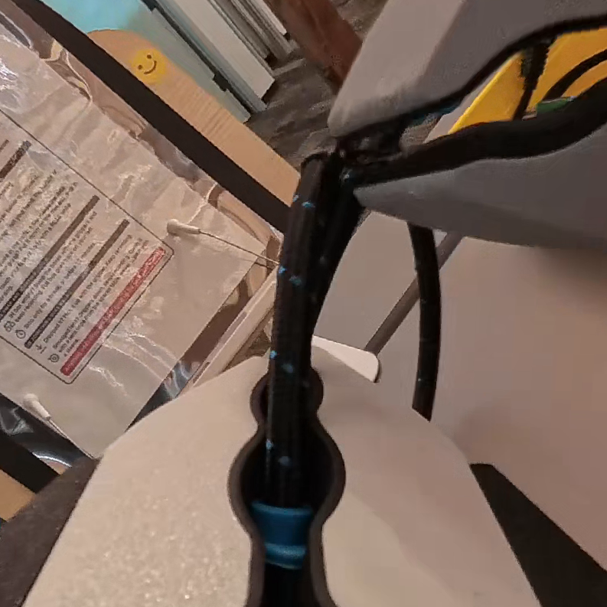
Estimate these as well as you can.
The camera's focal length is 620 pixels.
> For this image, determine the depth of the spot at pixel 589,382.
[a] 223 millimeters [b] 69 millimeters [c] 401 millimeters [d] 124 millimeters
c
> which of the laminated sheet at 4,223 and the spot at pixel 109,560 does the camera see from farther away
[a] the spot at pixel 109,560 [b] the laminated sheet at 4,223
b
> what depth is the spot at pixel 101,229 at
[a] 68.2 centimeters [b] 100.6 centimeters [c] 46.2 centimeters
c
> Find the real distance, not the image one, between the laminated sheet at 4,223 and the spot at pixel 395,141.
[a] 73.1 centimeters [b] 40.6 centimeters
b
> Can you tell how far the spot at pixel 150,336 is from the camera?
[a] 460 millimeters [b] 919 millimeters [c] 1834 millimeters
a
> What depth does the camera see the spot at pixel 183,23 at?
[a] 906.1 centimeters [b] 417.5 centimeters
b
